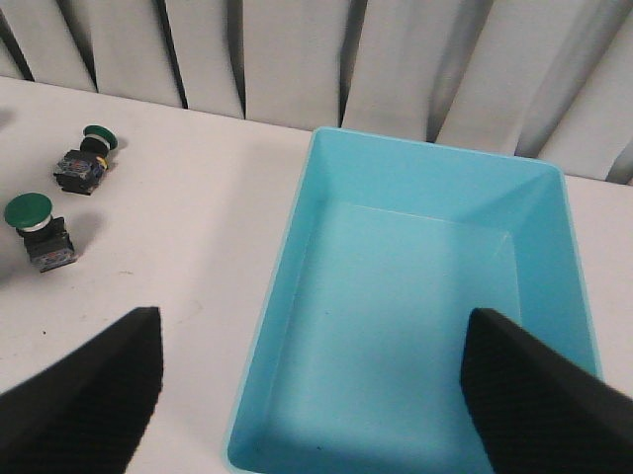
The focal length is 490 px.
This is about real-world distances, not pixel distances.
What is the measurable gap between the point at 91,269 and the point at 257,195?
187 mm

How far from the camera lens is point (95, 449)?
84 mm

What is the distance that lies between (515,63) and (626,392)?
1.053 feet

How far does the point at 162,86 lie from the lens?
0.62 m

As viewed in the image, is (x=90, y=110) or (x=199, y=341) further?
(x=90, y=110)

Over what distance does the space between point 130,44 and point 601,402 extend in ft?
1.98

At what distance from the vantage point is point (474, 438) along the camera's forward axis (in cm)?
40.6

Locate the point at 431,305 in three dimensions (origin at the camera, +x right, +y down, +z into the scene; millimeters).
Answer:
(116, 79, 477)

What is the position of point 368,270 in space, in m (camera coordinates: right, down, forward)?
(0.056, 0.046, 0.496)

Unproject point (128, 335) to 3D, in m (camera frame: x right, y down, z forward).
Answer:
(-0.036, 0.022, 0.096)

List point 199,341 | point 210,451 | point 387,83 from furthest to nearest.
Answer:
point 387,83, point 199,341, point 210,451

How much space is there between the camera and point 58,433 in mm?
71

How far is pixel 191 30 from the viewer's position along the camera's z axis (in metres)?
0.53

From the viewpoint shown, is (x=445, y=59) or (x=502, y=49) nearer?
(x=502, y=49)

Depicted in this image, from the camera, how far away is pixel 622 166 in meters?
0.58

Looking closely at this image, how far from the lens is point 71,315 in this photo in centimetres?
45.0

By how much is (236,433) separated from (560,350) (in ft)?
0.84

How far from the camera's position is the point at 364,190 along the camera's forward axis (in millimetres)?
525

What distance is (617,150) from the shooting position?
549 mm

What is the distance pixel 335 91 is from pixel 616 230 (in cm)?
35.2

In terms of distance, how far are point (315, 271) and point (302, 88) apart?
21.8 centimetres

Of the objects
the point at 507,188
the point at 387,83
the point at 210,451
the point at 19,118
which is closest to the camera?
the point at 210,451

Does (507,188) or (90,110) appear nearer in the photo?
(507,188)
